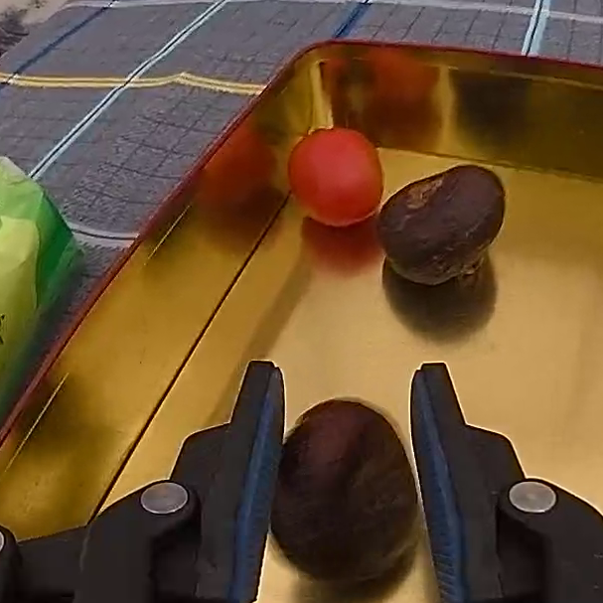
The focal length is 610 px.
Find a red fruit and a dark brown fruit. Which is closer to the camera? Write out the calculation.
Red fruit: pixel (337, 177), depth ~ 20.0 cm
Dark brown fruit: pixel (441, 225), depth ~ 17.8 cm
Compare the depths: 17.8 < 20.0
Answer: dark brown fruit
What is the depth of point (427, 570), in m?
0.130
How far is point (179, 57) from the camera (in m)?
0.335
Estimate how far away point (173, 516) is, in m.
0.071
